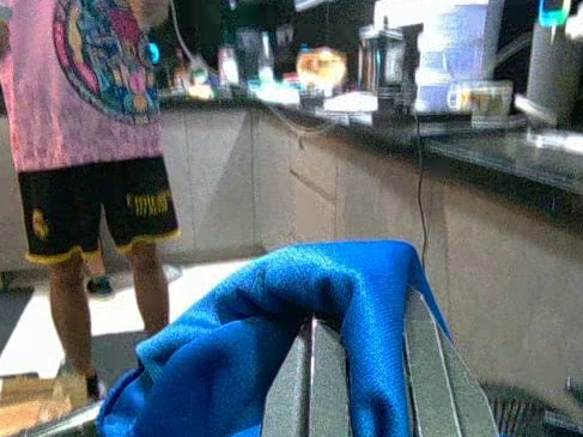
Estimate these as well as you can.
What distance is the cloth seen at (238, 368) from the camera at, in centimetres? Approximately 10.4cm.
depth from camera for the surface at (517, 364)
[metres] 0.700m.
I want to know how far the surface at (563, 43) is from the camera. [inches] I'd estimate 46.7in.
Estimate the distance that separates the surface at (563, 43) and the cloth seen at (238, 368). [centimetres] I get 135.6cm.
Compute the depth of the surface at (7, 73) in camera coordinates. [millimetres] 1015mm.
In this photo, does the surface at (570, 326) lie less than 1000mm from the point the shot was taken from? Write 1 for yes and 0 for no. 1
